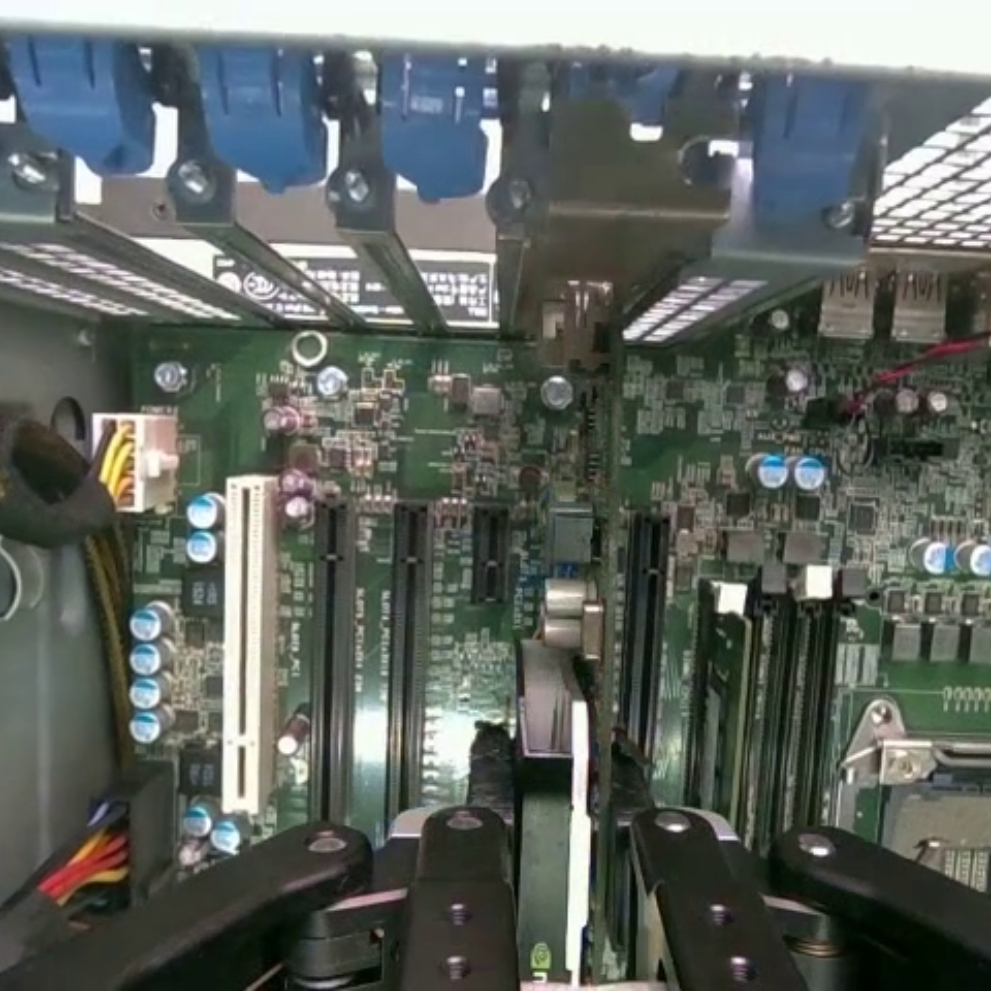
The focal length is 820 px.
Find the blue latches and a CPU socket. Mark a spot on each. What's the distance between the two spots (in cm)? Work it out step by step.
Blue latches: at (246, 106), depth ~ 8.7 cm
CPU socket: at (971, 773), depth ~ 22.1 cm
Difference across the image ~ 19.3 cm
Depth difference = 22.1 - 8.7 = 13.4 cm
Total distance = sqrt(difference across the image**2 + depth difference**2) = sqrt(19.3**2 + 13.4**2) = 23.5 cm
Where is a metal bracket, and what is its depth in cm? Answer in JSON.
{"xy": [612, 209], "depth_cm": 10.2}
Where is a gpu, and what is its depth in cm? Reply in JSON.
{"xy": [554, 744], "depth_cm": 13.2}
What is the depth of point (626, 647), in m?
0.21
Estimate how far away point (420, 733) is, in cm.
21.8
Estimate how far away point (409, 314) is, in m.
0.18
